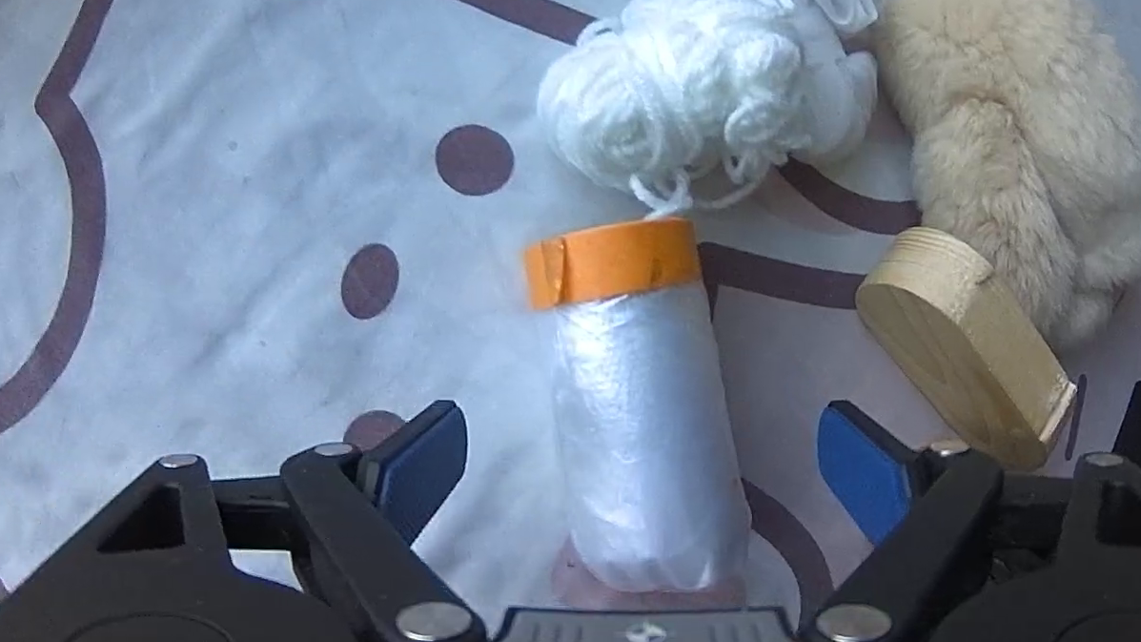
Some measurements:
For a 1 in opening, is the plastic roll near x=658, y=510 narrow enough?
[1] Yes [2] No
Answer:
2
